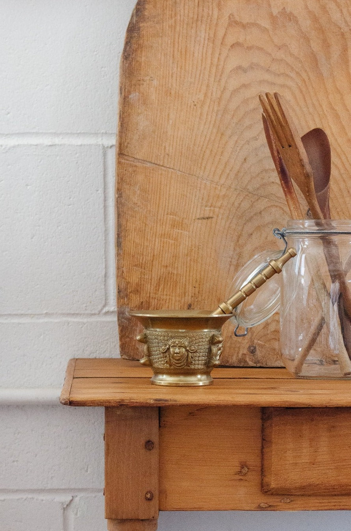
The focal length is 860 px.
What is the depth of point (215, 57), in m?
1.063
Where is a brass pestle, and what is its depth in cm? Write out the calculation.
Location: (255, 283)
Endpoints: (210, 314), (294, 249)
Span in the image = √((294 - 210)² + (314 - 249)²) = 106 px
Actual span ≈ 11.4 cm
Depth = focal length · actual span / span in the image = 860 · 11.4 / 106 = 92.5 cm
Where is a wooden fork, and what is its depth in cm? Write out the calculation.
Location: (290, 149)
Endpoints: (268, 92), (320, 219)
Span in the image = √((320 - 268)² + (219 - 92)²) = 137 px
Actual span ≈ 14.7 cm
Depth = focal length · actual span / span in the image = 860 · 14.7 / 137 = 92.3 cm
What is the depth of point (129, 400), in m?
0.844
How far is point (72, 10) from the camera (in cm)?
112.0
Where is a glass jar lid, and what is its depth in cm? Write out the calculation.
Location: (259, 297)
Endpoints: (249, 327), (266, 250)
Span in the image = √((266 - 249)² + (327 - 250)²) = 79 px
Actual span ≈ 8.9 cm
Depth = focal length · actual span / span in the image = 860 · 8.9 / 79 = 96.9 cm
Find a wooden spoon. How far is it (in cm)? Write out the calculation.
Location: (320, 166)
Endpoints: (314, 129), (327, 219)
Span in the image = √((327 - 314)² + (219 - 129)²) = 91 px
Actual span ≈ 10.2 cm
Depth = focal length · actual span / span in the image = 860 · 10.2 / 91 = 96.4 cm
